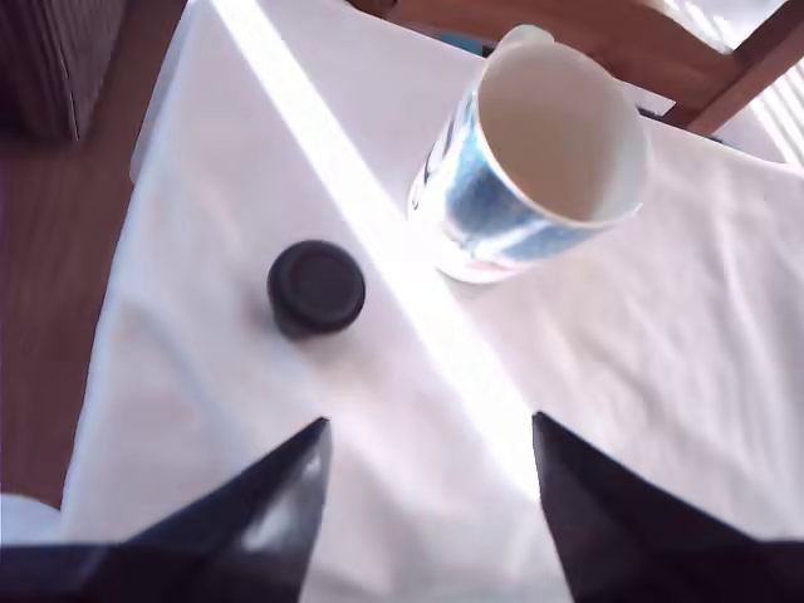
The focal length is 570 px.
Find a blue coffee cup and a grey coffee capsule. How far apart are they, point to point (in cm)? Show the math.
Blue coffee cup: pixel (535, 168), depth ≈ 27.2 cm
Grey coffee capsule: pixel (315, 288), depth ≈ 21.4 cm
Difference across the image ≈ 11.2 cm
Depth difference = 27.2 − 21.4 = 5.8 cm
Distance = √(difference across the image² + depth difference²) = √(11.2² + 5.8²) = 12.6 cm
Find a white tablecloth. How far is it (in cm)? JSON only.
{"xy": [655, 353], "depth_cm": 30.7}
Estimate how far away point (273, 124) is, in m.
0.27
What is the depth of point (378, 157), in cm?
28.6
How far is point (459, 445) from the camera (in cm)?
25.4
